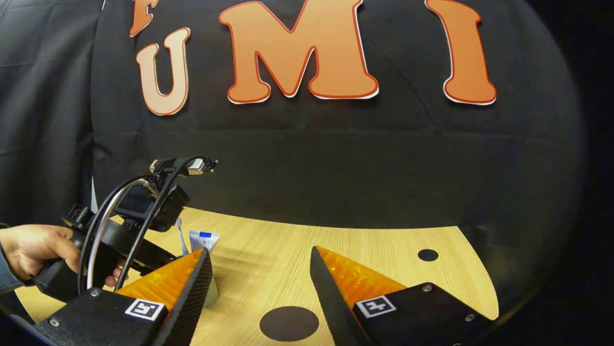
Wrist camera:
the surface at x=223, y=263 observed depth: 467 mm
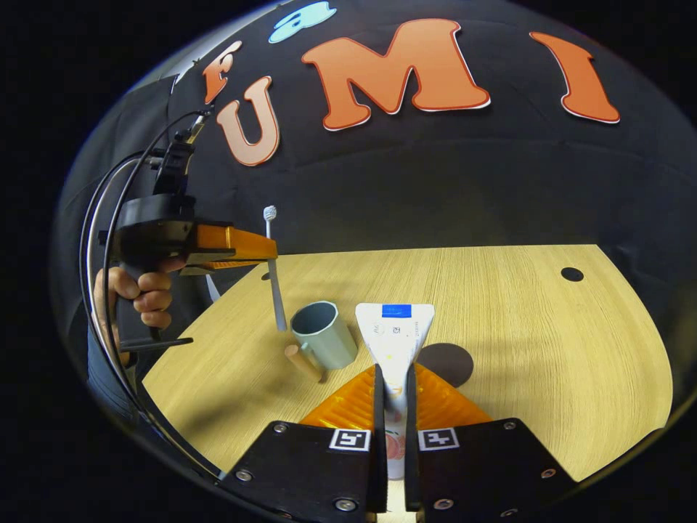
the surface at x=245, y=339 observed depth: 488 mm
